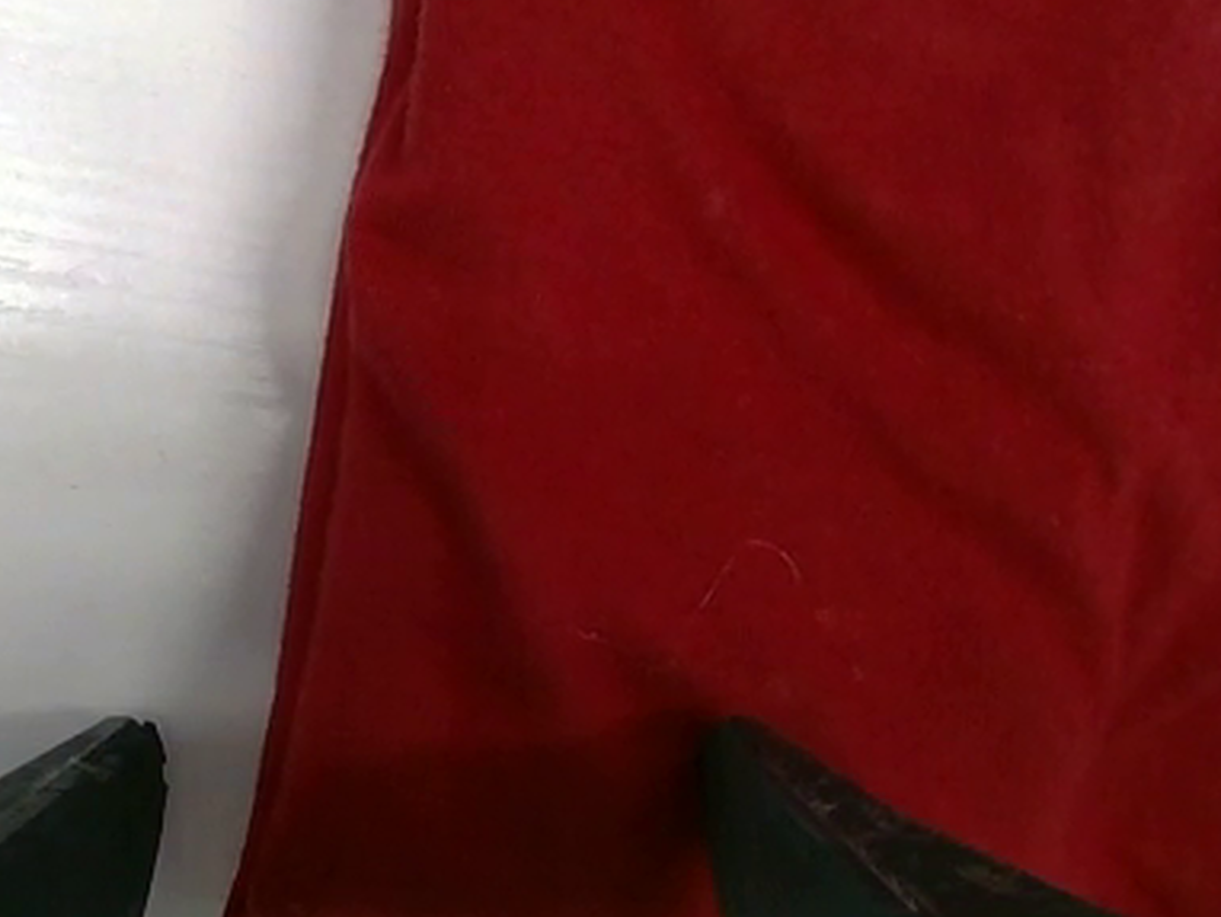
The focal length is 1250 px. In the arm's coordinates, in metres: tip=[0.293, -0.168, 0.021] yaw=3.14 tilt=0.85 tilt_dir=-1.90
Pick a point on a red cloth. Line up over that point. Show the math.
Red cloth: pixel (909, 292)
Going straight down, the gripper lands at: (412, 739)
Gap right in the image ≈ 0.067 m
Gap up in the image ≈ 0.056 m
Image right, in the arm's axes = (cos(yaw), sin(yaw)) = (cos(3.14), sin(3.14)) = (-1.000, 0.002)
Image up, in the arm's axes = (-sin(yaw), cos(yaw)) = (-0.002, -1.000)
Move = gap right × image right + gap up × image up = 0.067 × (-1.000, 0.002) + 0.056 × (-0.002, -1.000) = (-0.067, -0.056) m
Goal = tip + move = (0.293, -0.168) + (-0.067, -0.056) = (0.226, -0.224) m
Length of the move = √((-0.067)² + (-0.056)²) = 0.087 m
Lined up to begin with (within 0.02 m)? 0.087 ≥ 0.02, so no
